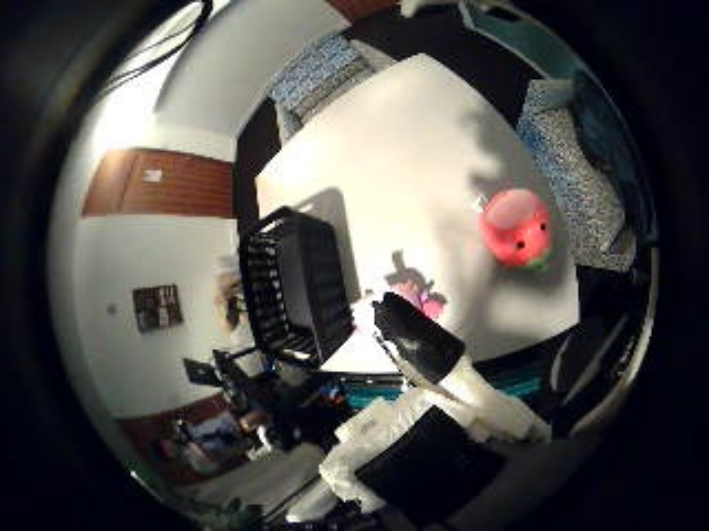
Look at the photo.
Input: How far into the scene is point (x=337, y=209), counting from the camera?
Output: Maybe 42.4 centimeters.
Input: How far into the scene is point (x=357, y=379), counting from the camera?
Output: Maybe 47.2 centimeters.
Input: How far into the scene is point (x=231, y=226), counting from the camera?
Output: Maybe 249.4 centimeters.
